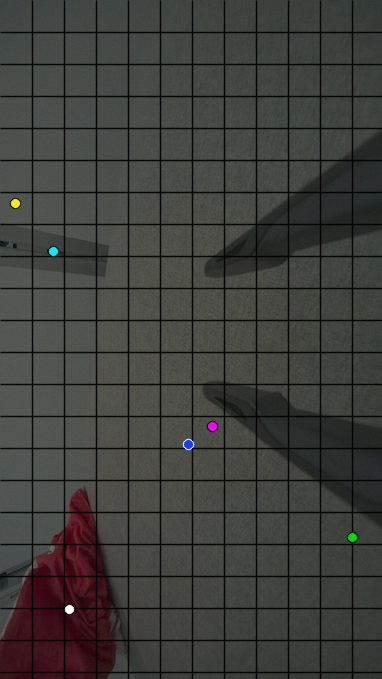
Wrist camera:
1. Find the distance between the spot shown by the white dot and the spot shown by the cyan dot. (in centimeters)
60.1 centimetres
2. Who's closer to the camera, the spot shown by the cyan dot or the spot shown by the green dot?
The spot shown by the green dot
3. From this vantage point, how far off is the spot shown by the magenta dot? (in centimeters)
18.6 centimetres
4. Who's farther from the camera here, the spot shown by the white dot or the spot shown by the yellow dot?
The spot shown by the yellow dot
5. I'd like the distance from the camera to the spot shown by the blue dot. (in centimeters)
20.7 centimetres
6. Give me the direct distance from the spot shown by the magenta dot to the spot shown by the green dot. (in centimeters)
9.6 centimetres
